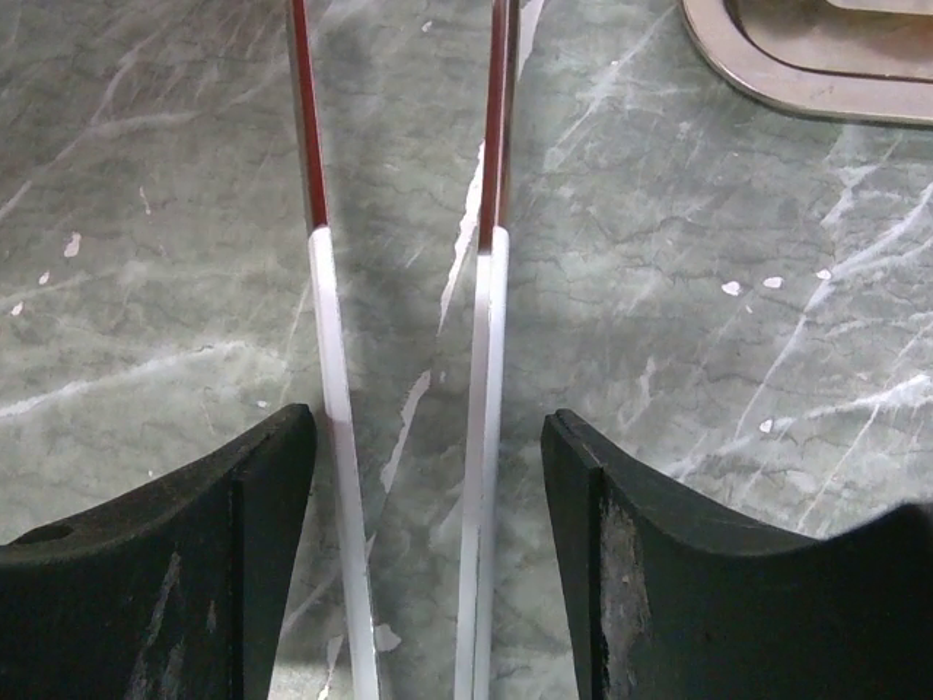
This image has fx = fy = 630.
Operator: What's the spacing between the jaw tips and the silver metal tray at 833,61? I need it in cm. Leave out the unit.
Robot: 14.9
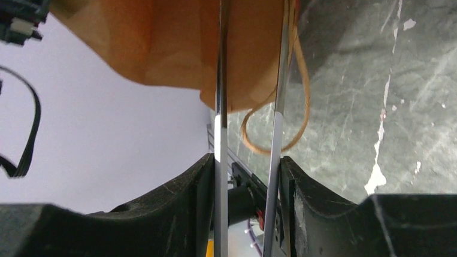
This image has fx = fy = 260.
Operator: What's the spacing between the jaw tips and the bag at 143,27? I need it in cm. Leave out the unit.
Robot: 19.1
